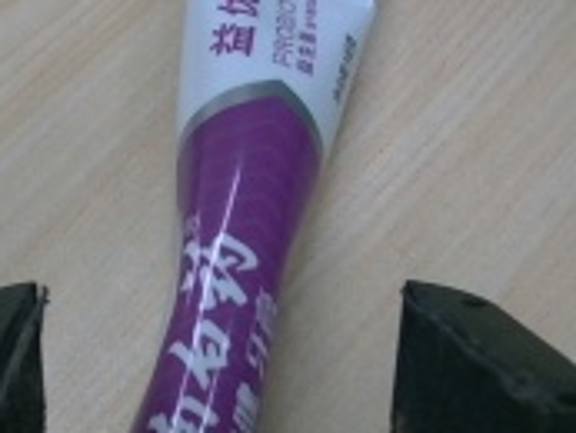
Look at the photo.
Depth to the toothpaste tube at (228, 384), please. Give it in inches.
4in.
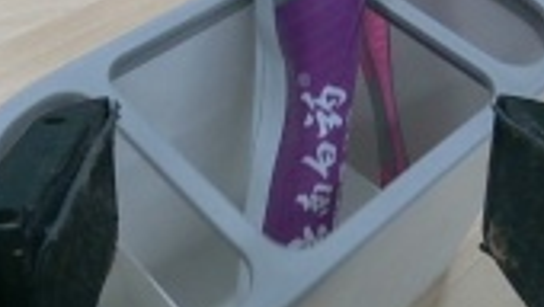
Depth to the point at (344, 52), please. Give it in inches.
7in.
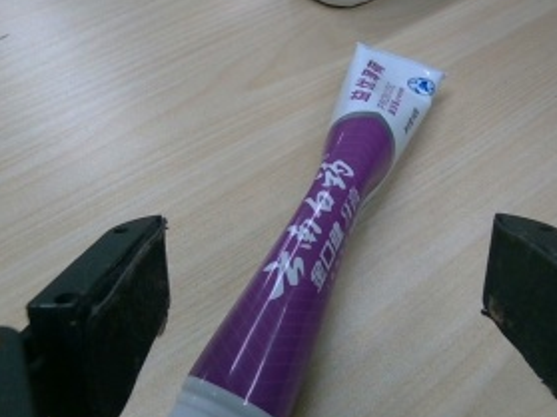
Depth to the purple toothpaste tube at (310, 258), please. Give it in inches.
5in.
